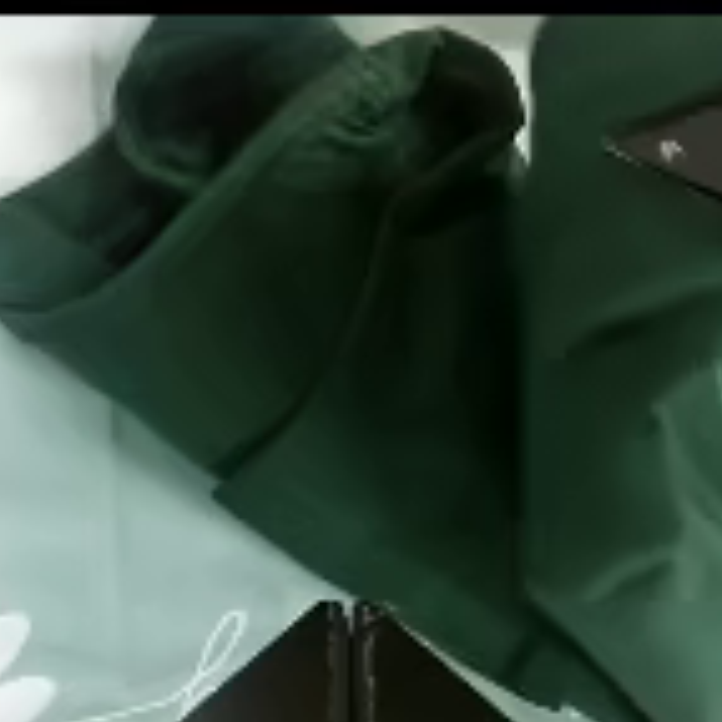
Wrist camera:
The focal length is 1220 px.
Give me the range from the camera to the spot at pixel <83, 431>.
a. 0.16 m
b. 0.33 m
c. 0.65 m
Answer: b
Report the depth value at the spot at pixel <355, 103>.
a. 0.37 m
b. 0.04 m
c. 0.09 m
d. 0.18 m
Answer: a
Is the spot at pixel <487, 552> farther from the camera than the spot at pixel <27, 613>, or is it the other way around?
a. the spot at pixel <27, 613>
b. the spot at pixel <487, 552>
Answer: b
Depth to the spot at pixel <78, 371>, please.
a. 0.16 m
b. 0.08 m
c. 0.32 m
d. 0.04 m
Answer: c
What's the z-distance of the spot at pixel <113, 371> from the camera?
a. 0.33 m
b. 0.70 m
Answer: a
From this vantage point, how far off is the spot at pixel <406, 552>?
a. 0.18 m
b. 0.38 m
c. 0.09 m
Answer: b
